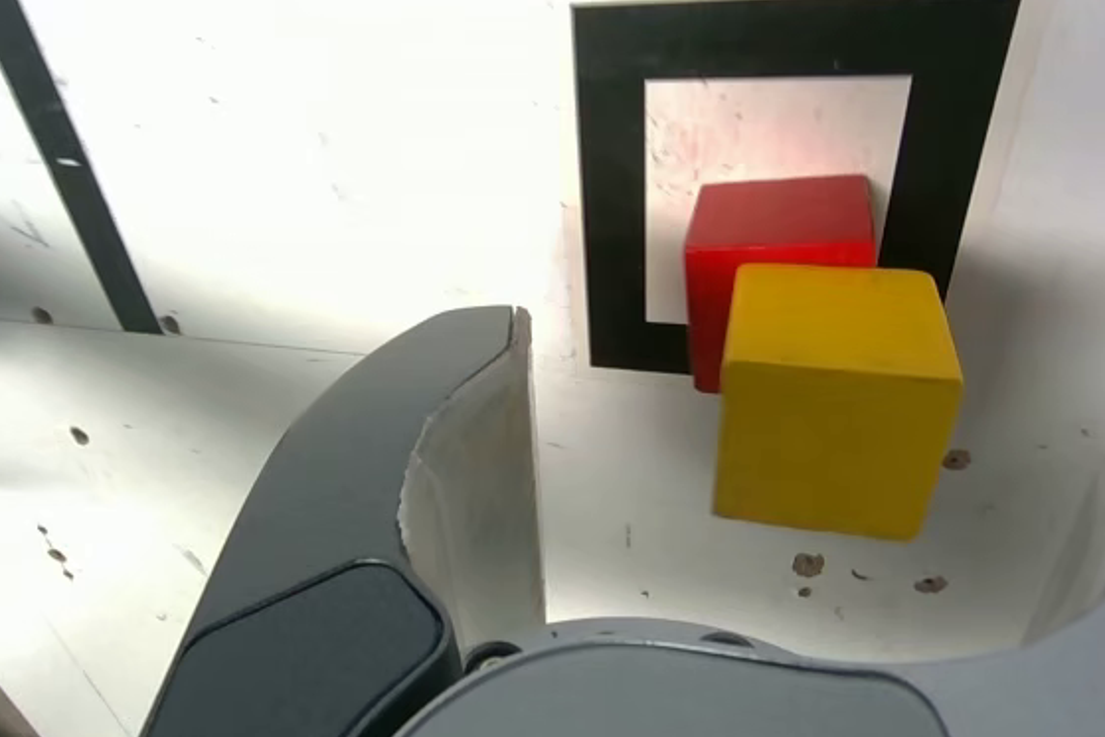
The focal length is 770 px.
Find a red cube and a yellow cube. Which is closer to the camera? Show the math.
Red cube: at (775, 222), depth ≈ 17.7 cm
Yellow cube: at (843, 396), depth ≈ 13.7 cm
Compare the depths: 13.7 < 17.7
Closer to the camera: yellow cube
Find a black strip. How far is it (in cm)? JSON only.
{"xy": [54, 127], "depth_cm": 25.5}
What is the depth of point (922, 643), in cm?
27.8
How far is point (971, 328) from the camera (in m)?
0.205
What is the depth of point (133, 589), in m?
0.428
